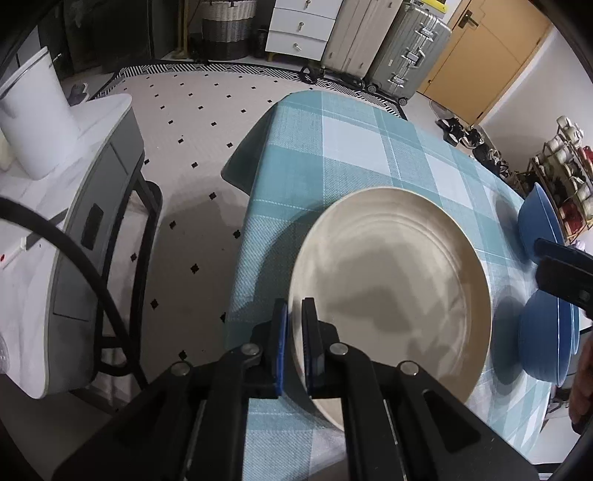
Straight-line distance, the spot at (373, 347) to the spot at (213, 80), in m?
1.276 metres
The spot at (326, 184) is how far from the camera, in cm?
18.8 centimetres
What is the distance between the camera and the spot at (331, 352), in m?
0.075 metres
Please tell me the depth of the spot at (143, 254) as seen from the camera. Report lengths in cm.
52.0 centimetres
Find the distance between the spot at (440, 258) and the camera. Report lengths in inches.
7.0 inches
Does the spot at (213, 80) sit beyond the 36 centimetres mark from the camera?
Yes
